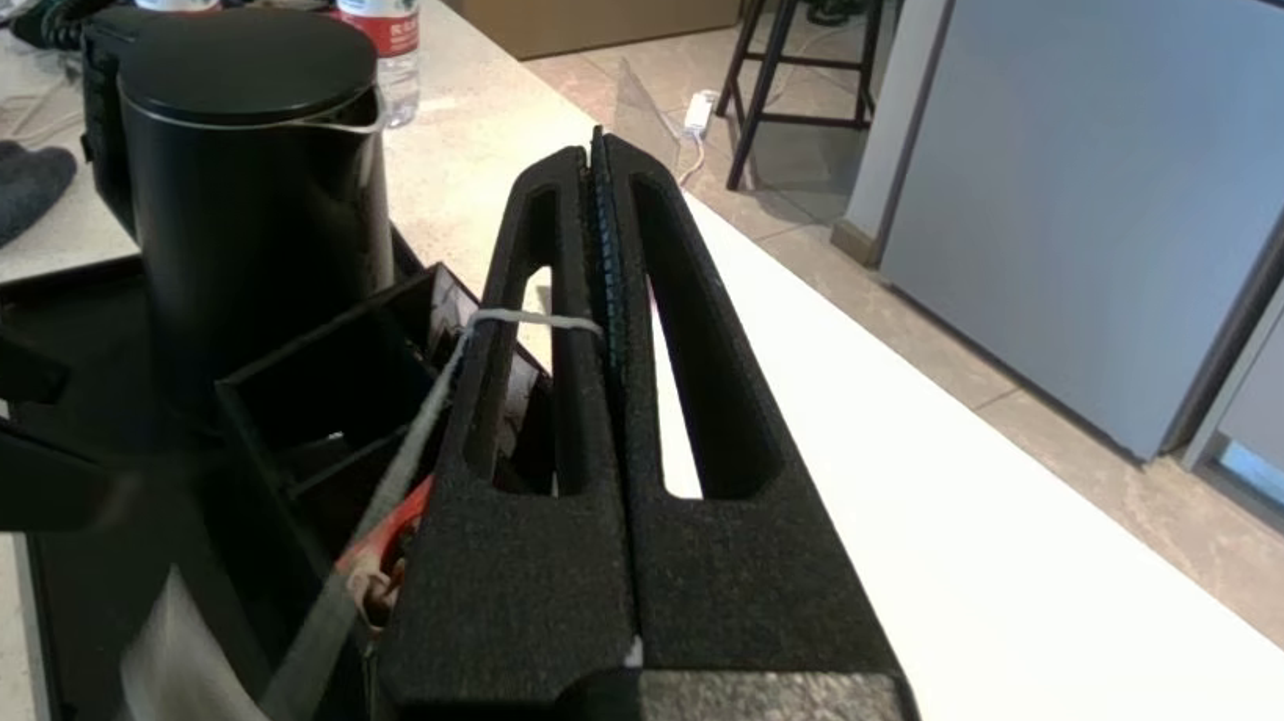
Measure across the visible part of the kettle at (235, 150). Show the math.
Actual span: about 17.1 cm
Edges: (225, 10), (250, 360)
Apparent span = sqrt((250 - 225)^2 + (360 - 10)^2) = 351 px
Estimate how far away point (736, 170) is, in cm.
217.4
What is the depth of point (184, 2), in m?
0.78
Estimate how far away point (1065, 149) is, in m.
1.50
